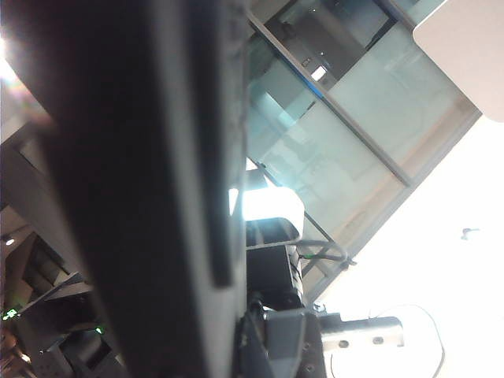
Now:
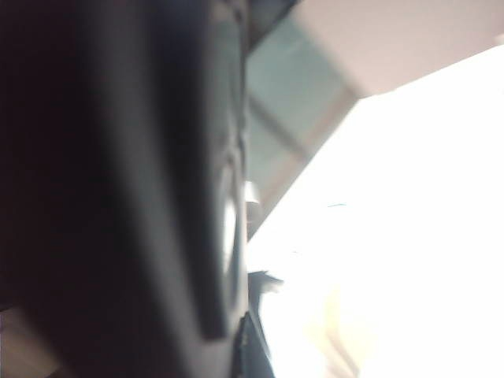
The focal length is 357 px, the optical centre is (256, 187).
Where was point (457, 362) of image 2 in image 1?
out of view
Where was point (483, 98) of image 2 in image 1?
out of view
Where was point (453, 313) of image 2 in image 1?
out of view
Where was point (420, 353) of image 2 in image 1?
out of view
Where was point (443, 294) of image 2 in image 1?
out of view
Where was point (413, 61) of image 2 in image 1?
out of view
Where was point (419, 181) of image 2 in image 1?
out of view
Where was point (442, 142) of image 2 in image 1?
out of view
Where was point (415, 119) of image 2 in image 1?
out of view
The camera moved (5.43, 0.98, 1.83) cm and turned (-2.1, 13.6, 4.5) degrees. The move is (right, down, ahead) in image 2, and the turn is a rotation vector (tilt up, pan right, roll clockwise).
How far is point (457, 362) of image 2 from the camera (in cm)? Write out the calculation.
Match in image 1: out of view, so can't triangulate
Depth ≈ 33.7 cm
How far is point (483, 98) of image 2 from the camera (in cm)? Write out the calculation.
Match in image 1: out of view, so can't triangulate
Depth ≈ 61.6 cm
